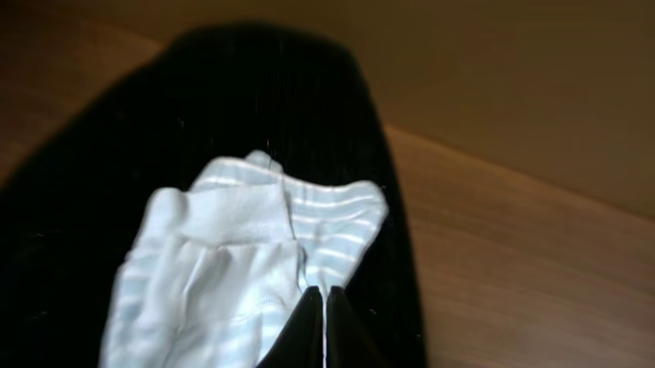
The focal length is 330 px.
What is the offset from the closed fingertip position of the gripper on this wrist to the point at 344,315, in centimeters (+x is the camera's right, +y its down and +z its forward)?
(0.5, -0.5, -2.2)

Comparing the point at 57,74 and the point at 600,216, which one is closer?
the point at 57,74

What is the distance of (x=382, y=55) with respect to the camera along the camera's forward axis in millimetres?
300

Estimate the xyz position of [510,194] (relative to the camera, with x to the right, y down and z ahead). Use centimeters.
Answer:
(21.4, 1.2, 38.7)

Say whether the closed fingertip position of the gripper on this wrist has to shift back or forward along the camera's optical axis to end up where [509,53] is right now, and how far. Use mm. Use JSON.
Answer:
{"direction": "forward", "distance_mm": 164}

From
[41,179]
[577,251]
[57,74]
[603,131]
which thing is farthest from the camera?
[577,251]

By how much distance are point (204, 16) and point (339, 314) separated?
0.337m

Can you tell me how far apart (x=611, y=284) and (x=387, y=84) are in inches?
13.26

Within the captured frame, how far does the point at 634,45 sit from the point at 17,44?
55.4 centimetres

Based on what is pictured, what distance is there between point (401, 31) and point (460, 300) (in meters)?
0.260

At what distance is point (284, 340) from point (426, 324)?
29.3 centimetres

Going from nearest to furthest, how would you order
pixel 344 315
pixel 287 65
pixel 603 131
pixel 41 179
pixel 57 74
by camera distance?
pixel 344 315 < pixel 41 179 < pixel 287 65 < pixel 603 131 < pixel 57 74

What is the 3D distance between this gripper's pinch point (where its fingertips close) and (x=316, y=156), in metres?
0.134

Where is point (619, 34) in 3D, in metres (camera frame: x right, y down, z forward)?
(0.195, -0.101, 0.220)

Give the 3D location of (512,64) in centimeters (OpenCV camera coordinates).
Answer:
(15.0, -9.8, 26.8)

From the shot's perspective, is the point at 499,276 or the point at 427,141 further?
the point at 427,141

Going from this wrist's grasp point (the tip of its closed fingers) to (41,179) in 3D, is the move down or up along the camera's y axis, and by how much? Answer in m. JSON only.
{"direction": "up", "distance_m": 0.037}

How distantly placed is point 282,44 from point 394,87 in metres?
0.133

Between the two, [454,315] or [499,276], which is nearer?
[454,315]

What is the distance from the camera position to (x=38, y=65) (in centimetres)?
34.5

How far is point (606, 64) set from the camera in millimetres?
243

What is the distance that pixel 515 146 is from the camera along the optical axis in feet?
1.189

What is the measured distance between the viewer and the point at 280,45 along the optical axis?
0.803 feet

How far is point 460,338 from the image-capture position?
1.044 ft

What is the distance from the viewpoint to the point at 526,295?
13.63 inches

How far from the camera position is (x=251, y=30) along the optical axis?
24.4 cm

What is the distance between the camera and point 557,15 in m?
0.221
